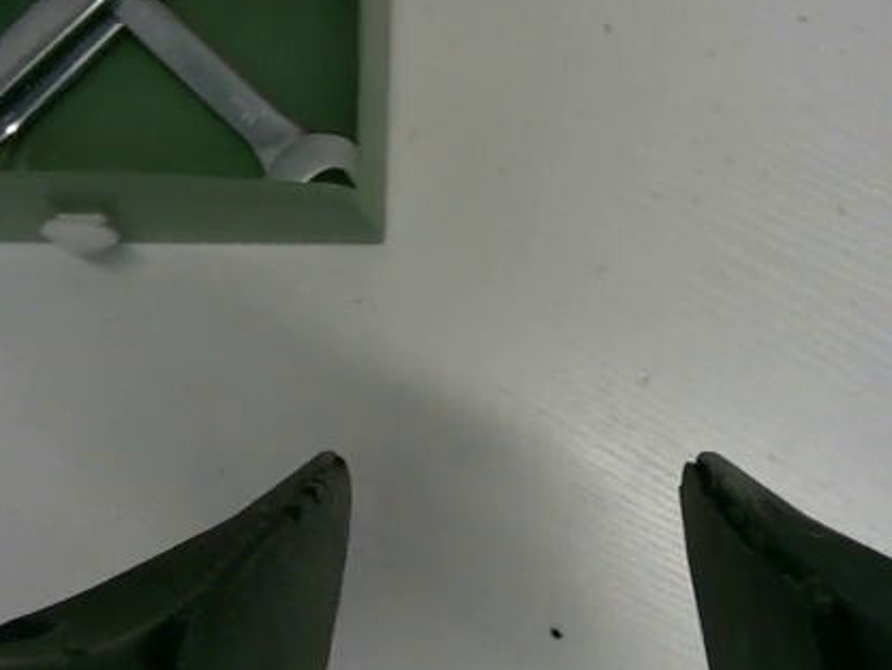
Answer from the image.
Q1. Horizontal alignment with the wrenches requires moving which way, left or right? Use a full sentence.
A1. The lateral correction needed for the wrenches is to the left.

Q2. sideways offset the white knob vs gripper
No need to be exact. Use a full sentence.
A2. The left-right offset of the white knob with respect to the end effector is 13 cm to the left.

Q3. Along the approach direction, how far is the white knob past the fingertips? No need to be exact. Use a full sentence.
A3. Projected onto the approach axis, the distance from the fingertips to the white knob comes to 11 cm.

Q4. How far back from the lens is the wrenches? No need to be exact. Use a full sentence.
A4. Measured from the camera, the wrenches is 29 cm away.

